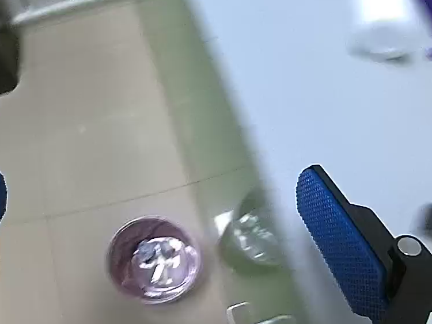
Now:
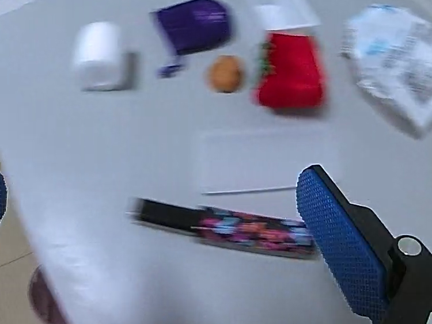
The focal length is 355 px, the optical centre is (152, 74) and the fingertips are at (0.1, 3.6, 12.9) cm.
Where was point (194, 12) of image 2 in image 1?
out of view
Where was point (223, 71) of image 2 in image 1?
out of view
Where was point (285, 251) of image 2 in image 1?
out of view
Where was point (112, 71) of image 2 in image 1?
[401, 38]
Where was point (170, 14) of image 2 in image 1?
out of view
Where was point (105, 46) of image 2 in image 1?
[398, 6]
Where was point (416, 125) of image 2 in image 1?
out of view
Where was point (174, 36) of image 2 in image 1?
out of view
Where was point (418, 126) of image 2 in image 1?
out of view
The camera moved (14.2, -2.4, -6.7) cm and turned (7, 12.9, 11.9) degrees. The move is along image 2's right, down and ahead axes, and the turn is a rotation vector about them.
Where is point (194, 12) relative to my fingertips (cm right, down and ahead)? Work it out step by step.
In image 1: out of view, so can't triangulate
Depth ≈ 34.4 cm
Right of the camera ≈ 4.2 cm
Down from the camera ≈ -6.1 cm
Offset = (right, down, depth) − fingertips = (4.2, -6.1, 34.4) − (0.1, 3.6, 12.9) = (4.1, -9.7, 21.5) cm
If I closed now, would that point be between the fingertips? no
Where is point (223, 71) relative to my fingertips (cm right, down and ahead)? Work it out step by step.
In image 1: out of view, so can't triangulate
Depth ≈ 29.6 cm
Right of the camera = (x − centre x) × depth / focal length = (223 − 152) × 29.6 / 355 = 5.9 cm
Down from the camera = (y − centre y) × depth / focal length = (71 − 74) × 29.6 / 355 = -0.3 cm
Offset = (right, down, depth) − fingertips = (5.9, -0.3, 29.6) − (0.1, 3.6, 12.9) = (5.8, -3.9, 16.7) cm
If I closed now, would that point be between the fingertips? no
